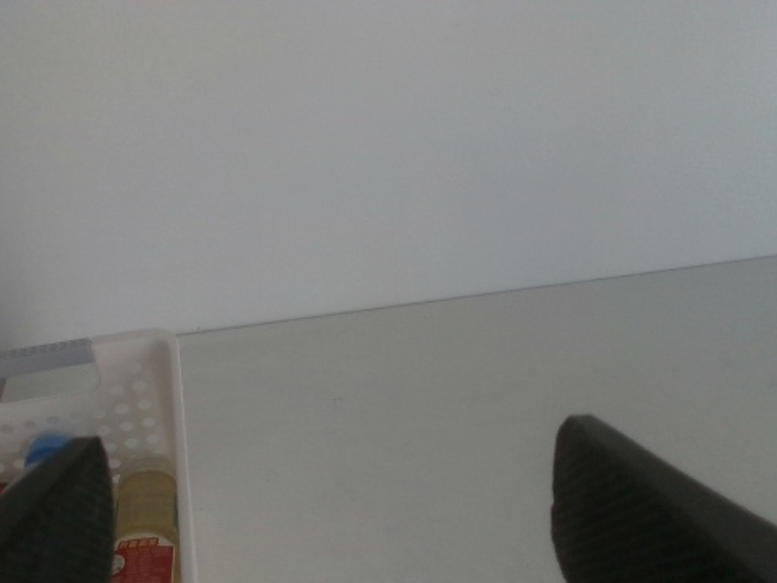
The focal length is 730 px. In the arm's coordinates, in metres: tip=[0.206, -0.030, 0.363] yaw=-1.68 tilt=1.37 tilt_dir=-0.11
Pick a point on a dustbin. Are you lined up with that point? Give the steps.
Dustbin: at (148, 389)
Where the gripper would land if lowered straight down: below the picture
Error right in the picture ≈ -0.125 m
Error up in the picture ≈ 0.293 m
Picture right, in the arm's axes = (cos(yaw), sin(yaw)) = (cos(-1.68), sin(-1.68)) = (-0.109, -0.994)
Picture up, in the arm's axes = (-sin(yaw), cos(yaw)) = (0.994, -0.109)
Move = error right · picture right + error up · picture up = -0.125 · (-0.109, -0.994) + 0.293 · (0.994, -0.109) = (0.305, 0.092) m
Target = tip + move = (0.206, -0.030) + (0.305, 0.092) = (0.511, 0.062) m
Length of the move = √(0.305² + 0.092²) = 0.319 m
Lined up (within 0.02 m)? 0.319 ≥ 0.02, so no
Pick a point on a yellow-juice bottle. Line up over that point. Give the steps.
Yellow-juice bottle: at (143, 517)
Where the gripper would land if lowered straight down: below the picture
Error right in the picture ≈ -0.130 m
Error up in the picture ≈ 0.237 m
Picture right, in the arm's axes = (cos(yaw), sin(yaw)) = (cos(-1.68), sin(-1.68)) = (-0.109, -0.994)
Picture up, in the arm's axes = (-sin(yaw), cos(yaw)) = (0.994, -0.109)
Move = error right · picture right + error up · picture up = -0.130 · (-0.109, -0.994) + 0.237 · (0.994, -0.109) = (0.250, 0.103) m
Target = tip + move = (0.206, -0.030) + (0.250, 0.103) = (0.456, 0.073) m
Length of the move = √(0.250² + 0.103²) = 0.270 m
Lined up before the move (within 0.02 m)? 0.270 ≥ 0.02, so no
